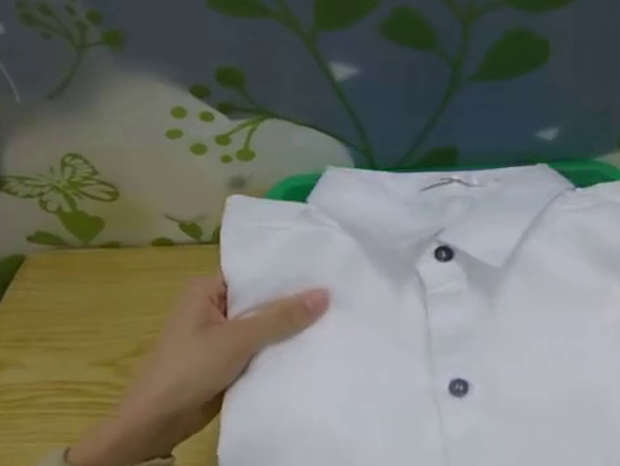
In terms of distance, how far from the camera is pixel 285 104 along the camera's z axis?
599 millimetres

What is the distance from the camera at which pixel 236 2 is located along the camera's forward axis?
507 millimetres

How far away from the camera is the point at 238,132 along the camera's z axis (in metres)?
0.627

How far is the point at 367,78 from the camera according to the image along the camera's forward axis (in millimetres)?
568

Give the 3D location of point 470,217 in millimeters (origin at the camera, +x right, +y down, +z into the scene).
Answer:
(99, -11, 406)

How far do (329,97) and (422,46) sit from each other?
0.350 ft

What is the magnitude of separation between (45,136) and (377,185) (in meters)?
0.360

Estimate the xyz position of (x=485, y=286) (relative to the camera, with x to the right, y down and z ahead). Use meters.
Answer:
(0.104, 0.035, 0.390)

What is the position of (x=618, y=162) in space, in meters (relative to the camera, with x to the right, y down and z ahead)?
(0.300, -0.076, 0.617)

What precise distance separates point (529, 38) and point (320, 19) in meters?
0.167

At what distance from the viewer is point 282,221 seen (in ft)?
1.361

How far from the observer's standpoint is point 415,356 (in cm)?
39.1

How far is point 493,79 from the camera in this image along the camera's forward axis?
1.805ft

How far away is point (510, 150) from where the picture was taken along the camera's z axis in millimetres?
625

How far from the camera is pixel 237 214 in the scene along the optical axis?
42.0cm
